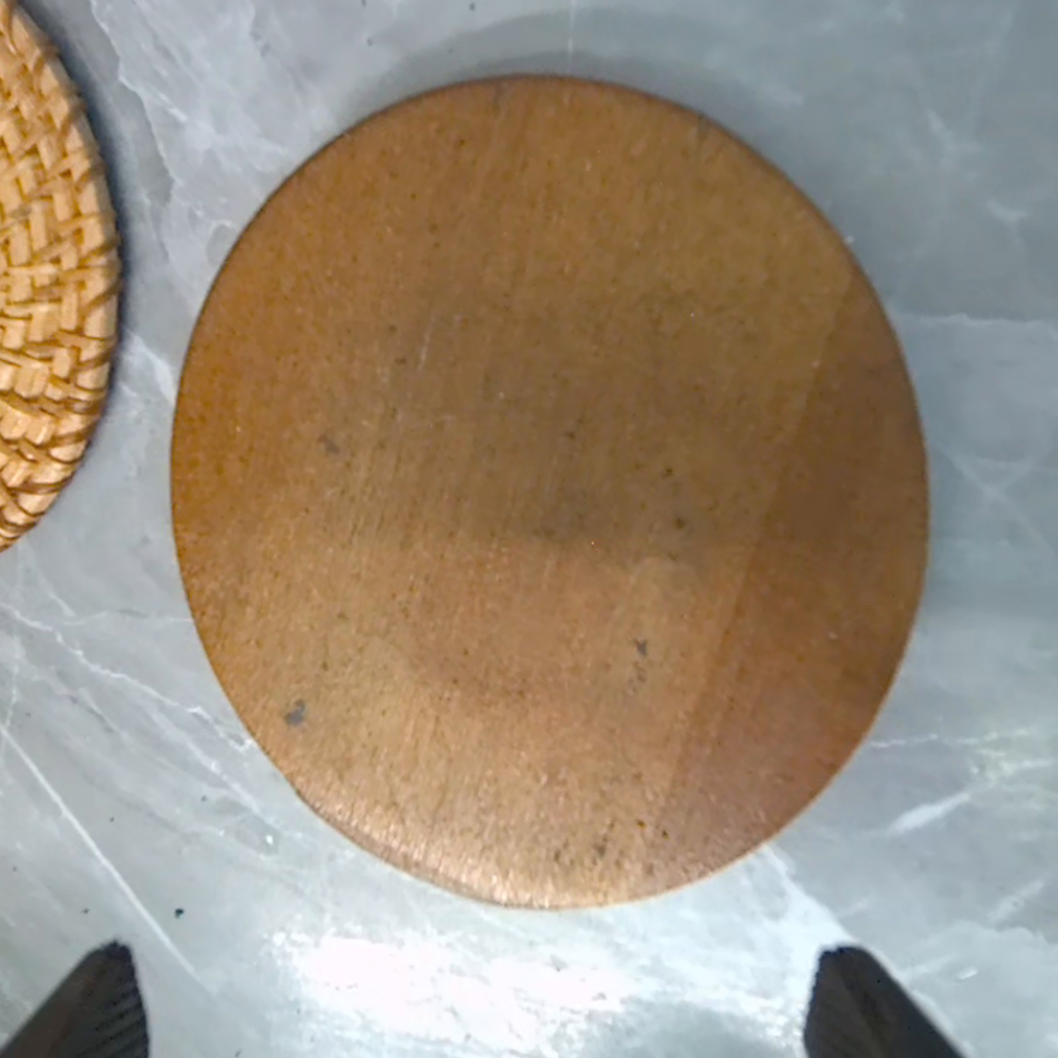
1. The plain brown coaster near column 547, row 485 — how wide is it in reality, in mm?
110 millimeters
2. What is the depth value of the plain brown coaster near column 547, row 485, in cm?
13.3 centimeters
